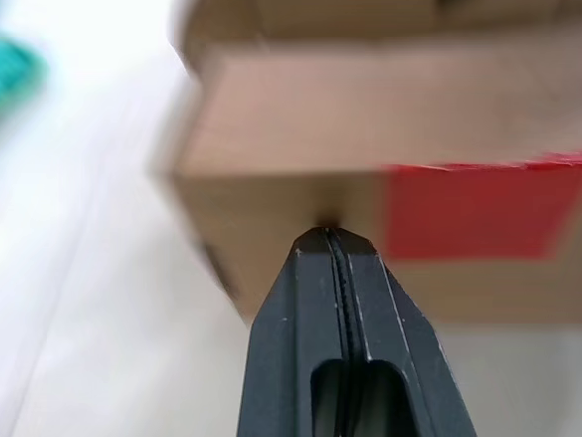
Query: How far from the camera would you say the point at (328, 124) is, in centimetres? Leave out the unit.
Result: 9.5
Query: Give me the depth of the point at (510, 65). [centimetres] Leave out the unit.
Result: 10.3
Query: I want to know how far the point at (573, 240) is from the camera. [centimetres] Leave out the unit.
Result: 8.7
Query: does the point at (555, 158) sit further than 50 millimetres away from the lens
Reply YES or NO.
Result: YES.
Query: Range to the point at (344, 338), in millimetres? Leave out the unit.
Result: 60
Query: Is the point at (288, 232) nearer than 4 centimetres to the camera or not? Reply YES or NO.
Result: NO.
